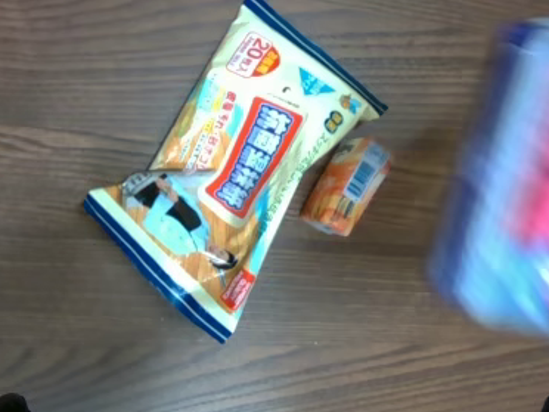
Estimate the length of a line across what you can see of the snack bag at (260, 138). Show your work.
Actual size: about 21.6 cm
Edges: (149, 278), (327, 55)
Apparent size = sqrt((327 - 149)^2 + (278 - 55)^2) = 285 px
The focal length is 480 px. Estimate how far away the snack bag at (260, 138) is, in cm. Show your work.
Distance from the camera = focal length * actual size / apparent size = 480 * 21.6 / 285 = 36.4 cm
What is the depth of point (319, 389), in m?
0.41
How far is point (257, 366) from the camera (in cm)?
40.1
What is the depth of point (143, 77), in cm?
36.1
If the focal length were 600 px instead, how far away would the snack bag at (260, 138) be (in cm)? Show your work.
Distance from the camera = focal length * actual size / apparent size = 600 * 21.6 / 285 = 45.5 cm
